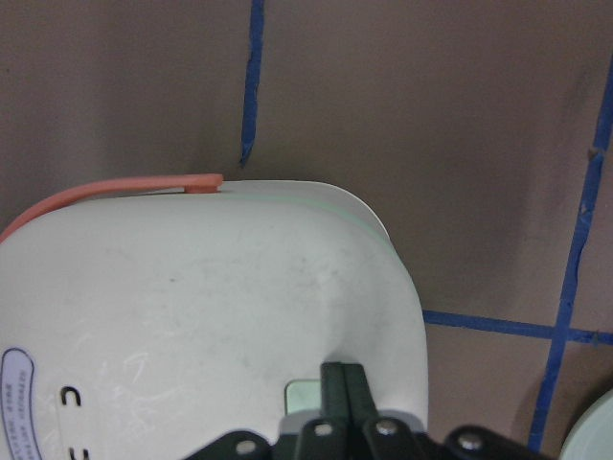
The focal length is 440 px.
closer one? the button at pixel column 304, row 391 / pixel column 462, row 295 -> The button at pixel column 304, row 391 is nearer the lens.
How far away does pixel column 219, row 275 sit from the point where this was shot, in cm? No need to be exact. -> Close to 15 cm.
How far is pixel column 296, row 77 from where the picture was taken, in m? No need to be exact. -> Estimated at 0.31 m.
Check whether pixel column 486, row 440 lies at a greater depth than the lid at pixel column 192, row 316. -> no
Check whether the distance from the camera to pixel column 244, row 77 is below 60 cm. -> yes
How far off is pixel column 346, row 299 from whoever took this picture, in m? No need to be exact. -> 0.15 m or so.
